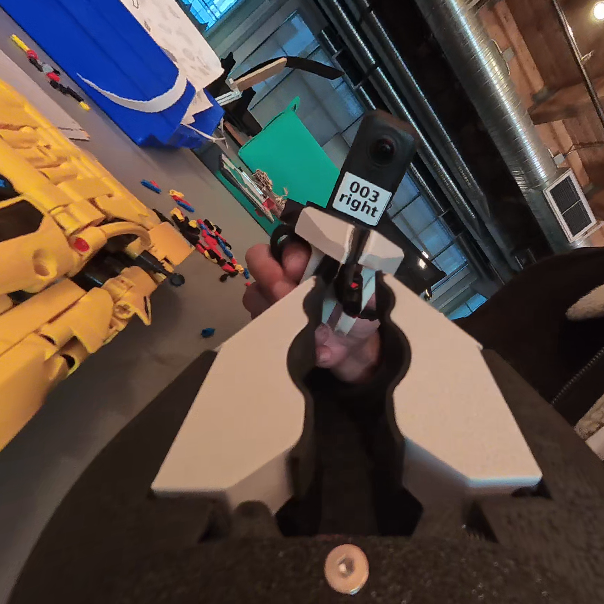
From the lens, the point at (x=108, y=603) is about 0.05 m away.
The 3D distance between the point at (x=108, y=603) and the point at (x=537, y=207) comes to 4.56 m.
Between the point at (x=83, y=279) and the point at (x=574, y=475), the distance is 0.18 m.
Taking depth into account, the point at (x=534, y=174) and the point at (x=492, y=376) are 4.23 m apart.
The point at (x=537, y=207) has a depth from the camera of 3.66 m.
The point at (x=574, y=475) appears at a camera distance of 0.06 m.
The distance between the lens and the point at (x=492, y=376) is 0.08 m.
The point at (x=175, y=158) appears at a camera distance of 0.61 m.
